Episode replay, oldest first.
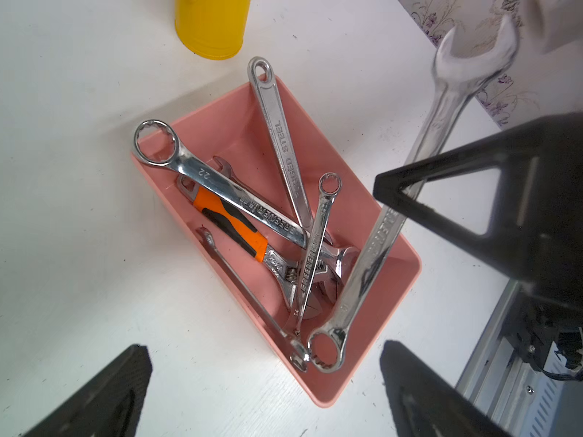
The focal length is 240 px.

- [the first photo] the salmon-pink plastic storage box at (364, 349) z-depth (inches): 8
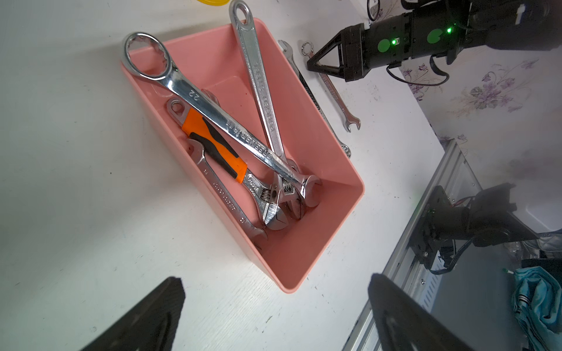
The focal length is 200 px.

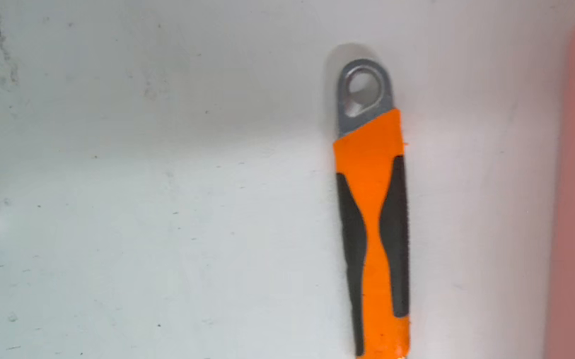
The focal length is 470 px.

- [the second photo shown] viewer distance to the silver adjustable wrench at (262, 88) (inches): 9
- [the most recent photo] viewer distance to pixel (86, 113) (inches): 9
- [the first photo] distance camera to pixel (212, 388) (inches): 9
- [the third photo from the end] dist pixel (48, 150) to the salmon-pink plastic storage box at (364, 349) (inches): 13
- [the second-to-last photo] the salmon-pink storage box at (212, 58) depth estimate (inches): 9
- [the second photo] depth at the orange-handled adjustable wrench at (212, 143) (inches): 9
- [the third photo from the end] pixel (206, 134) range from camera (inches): 10
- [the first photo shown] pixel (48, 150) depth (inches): 9
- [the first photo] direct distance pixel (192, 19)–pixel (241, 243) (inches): 10
